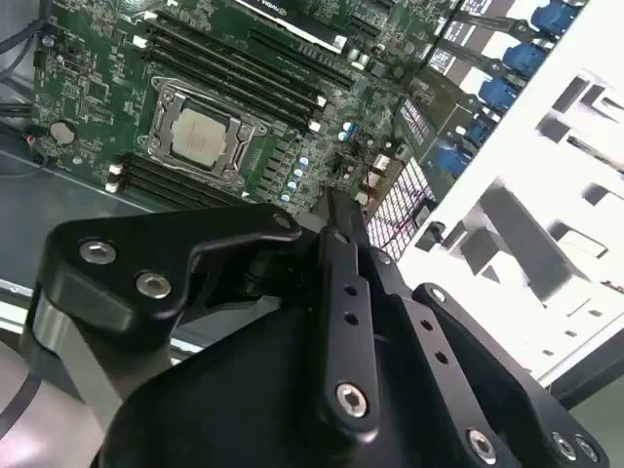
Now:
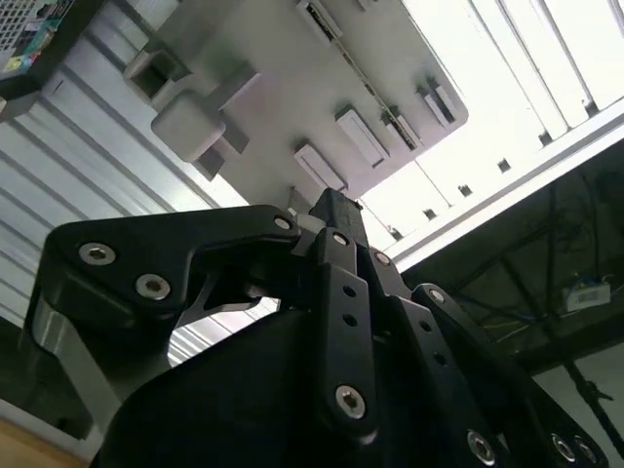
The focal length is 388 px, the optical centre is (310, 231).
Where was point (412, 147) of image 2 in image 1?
out of view
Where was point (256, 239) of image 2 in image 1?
on the gripper
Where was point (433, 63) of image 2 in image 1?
out of view
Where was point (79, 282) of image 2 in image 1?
on the gripper
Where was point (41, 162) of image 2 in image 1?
hidden
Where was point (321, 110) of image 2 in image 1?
[573, 200]
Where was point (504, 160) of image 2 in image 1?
out of view
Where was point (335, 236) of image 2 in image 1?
moved
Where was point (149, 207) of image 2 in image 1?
hidden
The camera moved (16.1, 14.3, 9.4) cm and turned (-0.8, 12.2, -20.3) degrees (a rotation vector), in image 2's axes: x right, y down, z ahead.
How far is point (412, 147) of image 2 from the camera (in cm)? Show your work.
In image 1: out of view, so can't triangulate
Depth by eye ≈ 31.9 cm
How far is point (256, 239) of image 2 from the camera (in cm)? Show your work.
In image 1: it moves with the camera, so can't triangulate
Depth by eye ≈ 10.5 cm
